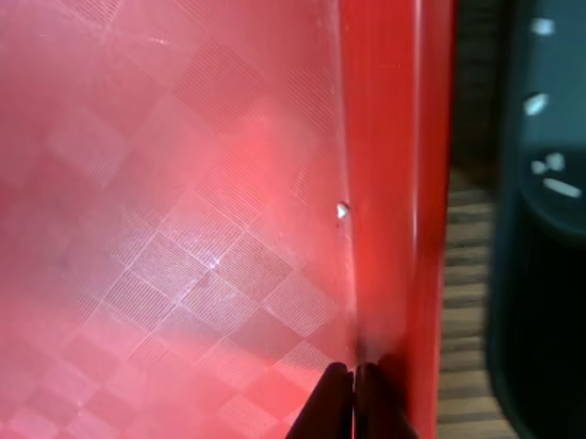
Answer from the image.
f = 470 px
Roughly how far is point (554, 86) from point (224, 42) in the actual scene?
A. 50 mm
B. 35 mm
A
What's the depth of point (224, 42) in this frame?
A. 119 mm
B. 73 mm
B
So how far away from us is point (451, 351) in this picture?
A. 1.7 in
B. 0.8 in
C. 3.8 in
C
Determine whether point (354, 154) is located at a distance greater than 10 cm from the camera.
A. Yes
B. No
B
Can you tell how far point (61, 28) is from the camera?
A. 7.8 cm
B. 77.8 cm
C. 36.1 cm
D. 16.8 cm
A
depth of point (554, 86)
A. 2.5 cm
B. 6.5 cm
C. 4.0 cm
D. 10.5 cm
B
